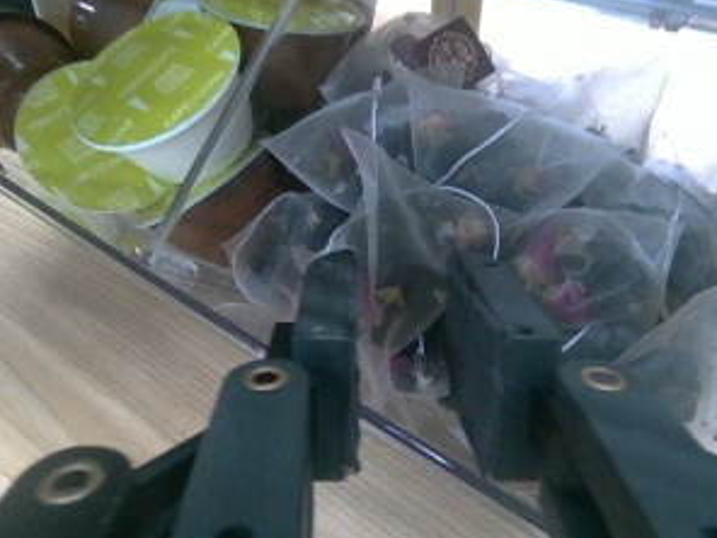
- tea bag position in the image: 415,248
